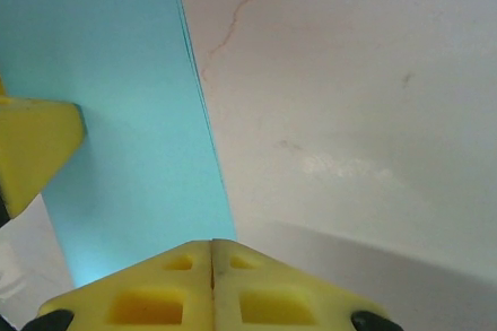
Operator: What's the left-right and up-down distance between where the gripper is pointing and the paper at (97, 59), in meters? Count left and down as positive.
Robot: [0.041, -0.015]
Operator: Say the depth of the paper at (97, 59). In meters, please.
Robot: 0.159
